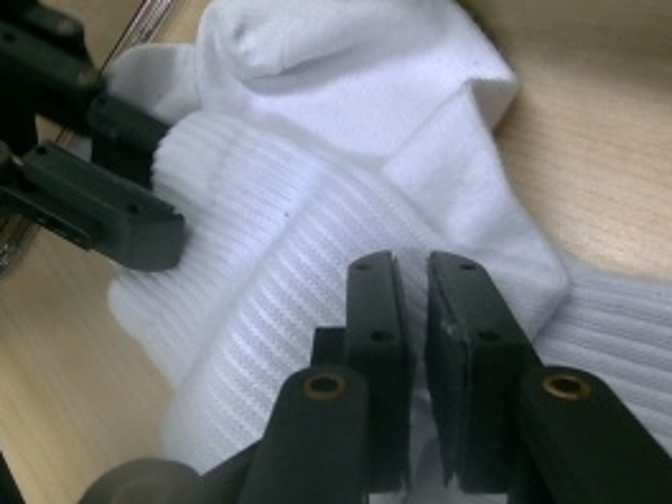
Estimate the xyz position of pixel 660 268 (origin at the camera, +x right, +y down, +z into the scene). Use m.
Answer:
(0.058, 0.003, 0.095)

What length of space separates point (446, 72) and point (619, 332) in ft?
0.210

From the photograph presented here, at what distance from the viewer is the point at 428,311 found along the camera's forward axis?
0.296 feet

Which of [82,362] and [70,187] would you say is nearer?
[70,187]

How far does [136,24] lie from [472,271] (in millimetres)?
207

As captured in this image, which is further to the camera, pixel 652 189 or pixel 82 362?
pixel 82 362

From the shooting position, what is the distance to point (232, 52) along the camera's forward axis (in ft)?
0.511

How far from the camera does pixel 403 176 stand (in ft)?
0.340

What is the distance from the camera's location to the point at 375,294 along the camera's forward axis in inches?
3.29

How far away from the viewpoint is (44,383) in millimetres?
190

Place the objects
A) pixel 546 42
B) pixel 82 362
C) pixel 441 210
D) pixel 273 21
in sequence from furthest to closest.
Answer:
1. pixel 82 362
2. pixel 273 21
3. pixel 546 42
4. pixel 441 210

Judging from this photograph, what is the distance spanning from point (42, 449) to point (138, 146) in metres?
0.103

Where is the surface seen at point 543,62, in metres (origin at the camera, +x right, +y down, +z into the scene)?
(0.047, -0.043, 0.123)

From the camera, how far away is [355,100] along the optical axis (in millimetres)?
136

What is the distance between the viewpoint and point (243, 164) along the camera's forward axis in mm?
139

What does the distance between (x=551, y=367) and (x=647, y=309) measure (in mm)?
38

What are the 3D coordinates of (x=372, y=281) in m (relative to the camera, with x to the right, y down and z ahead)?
(0.006, 0.005, 0.088)

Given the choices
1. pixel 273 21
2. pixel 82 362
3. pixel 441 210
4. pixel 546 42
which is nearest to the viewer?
pixel 441 210

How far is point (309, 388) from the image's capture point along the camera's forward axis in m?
0.066

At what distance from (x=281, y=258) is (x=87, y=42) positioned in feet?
0.703

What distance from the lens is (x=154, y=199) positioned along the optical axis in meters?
0.140

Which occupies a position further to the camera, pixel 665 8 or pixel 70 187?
pixel 70 187

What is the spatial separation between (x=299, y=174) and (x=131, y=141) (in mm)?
56
